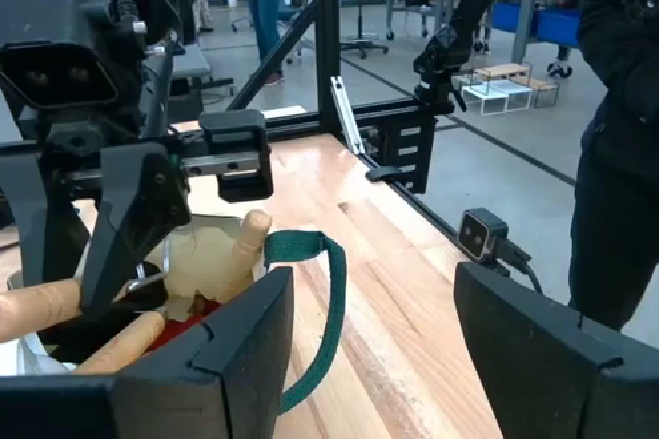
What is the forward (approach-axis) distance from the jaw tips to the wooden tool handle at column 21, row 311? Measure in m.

~0.024 m

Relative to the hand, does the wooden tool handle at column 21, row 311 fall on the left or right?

left

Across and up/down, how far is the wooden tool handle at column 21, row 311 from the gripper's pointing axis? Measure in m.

left: 0.113 m / down: 0.027 m

